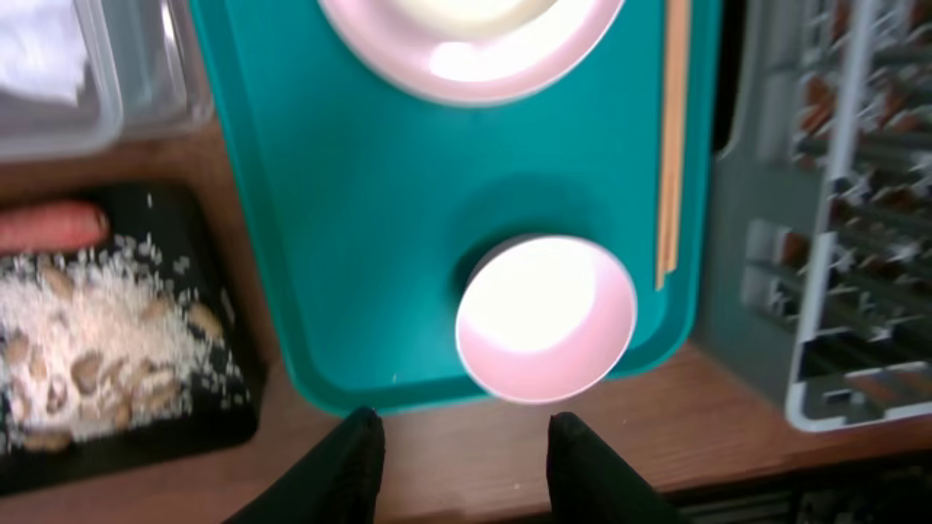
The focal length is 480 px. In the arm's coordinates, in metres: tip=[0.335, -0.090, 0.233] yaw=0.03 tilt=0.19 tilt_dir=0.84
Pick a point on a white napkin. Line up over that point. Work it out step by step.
White napkin: pixel (44, 51)
Spot straight below the gripper: (420, 204)
Error right in the picture: about -0.195 m
Error up in the picture: about 0.088 m
Picture right, in the arm's axes = (cos(yaw), sin(yaw)) = (cos(0.03), sin(0.03)) = (1.000, 0.030)
Picture up, in the arm's axes = (-sin(yaw), cos(yaw)) = (-0.030, 1.000)
Move = error right * picture right + error up * picture up = -0.195 * (1.000, 0.030) + 0.088 * (-0.030, 1.000) = (-0.198, 0.082) m
Goal = tip + move = (0.335, -0.090) + (-0.198, 0.082) = (0.137, -0.008) m
Distance to move = sqrt((-0.198)^2 + 0.082^2) = 0.214 m
Lined up before the move (within 0.02 m)? 0.214 >= 0.02, so no
